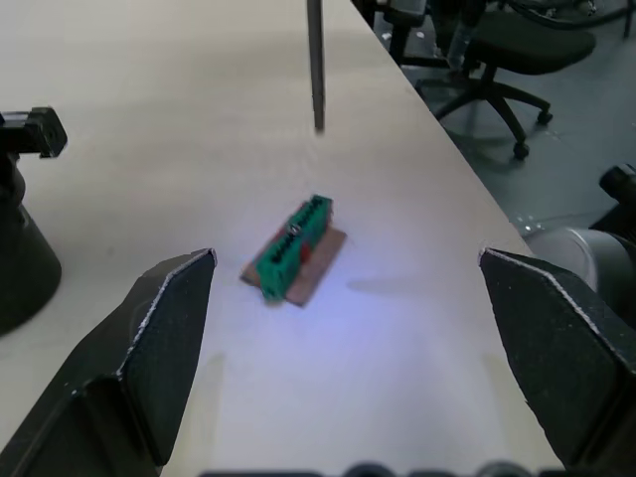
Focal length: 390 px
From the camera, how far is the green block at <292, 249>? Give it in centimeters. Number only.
14.0
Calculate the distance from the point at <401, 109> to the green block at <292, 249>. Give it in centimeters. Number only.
15.5
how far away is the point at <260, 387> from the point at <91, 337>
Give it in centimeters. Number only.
7.0
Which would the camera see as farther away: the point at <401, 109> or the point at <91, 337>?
point at <401, 109>
